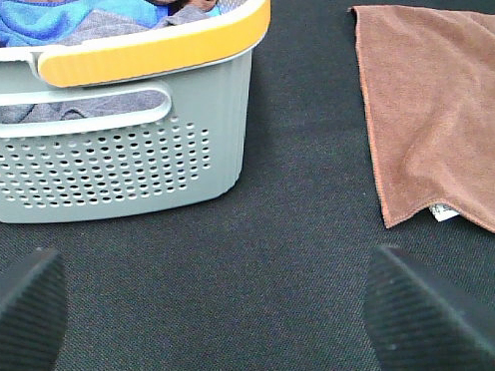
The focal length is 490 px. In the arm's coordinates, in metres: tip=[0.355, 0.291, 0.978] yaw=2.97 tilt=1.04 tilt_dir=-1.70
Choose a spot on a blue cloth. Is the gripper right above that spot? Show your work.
Blue cloth: at (9, 21)
Going straight down, the gripper lands: below the image
Gap right in the image ~ -0.204 m
Gap up in the image ~ 0.344 m
Image right, in the arm's axes = (cos(yaw), sin(yaw)) = (cos(2.97), sin(2.97)) = (-0.985, 0.171)
Image up, in the arm's axes = (-sin(yaw), cos(yaw)) = (-0.171, -0.985)
Move = gap right * image right + gap up * image up = -0.204 * (-0.985, 0.171) + 0.344 * (-0.171, -0.985) = (0.142, -0.374) m
New position = tip + move = (0.355, 0.291) + (0.142, -0.374) = (0.497, -0.083) m
Distance to move = sqrt(0.142**2 + (-0.374)**2) = 0.400 m
Lined up (within 0.02 m)? 0.400 >= 0.02, so no
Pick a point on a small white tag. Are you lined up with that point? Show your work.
Small white tag: at (441, 210)
Going straight down, the gripper lands: below the image
Gap right in the image ~ 0.178 m
Gap up in the image ~ 0.171 m
Image right, in the arm's axes = (cos(yaw), sin(yaw)) = (cos(2.97), sin(2.97)) = (-0.985, 0.171)
Image up, in the arm's axes = (-sin(yaw), cos(yaw)) = (-0.171, -0.985)
Move = gap right * image right + gap up * image up = 0.178 * (-0.985, 0.171) + 0.171 * (-0.171, -0.985) = (-0.205, -0.138) m
New position = tip + move = (0.355, 0.291) + (-0.205, -0.138) = (0.150, 0.153) m
Distance to move = sqrt((-0.205)**2 + (-0.138)**2) = 0.247 m
Lined up (within 0.02 m)? 0.247 >= 0.02, so no
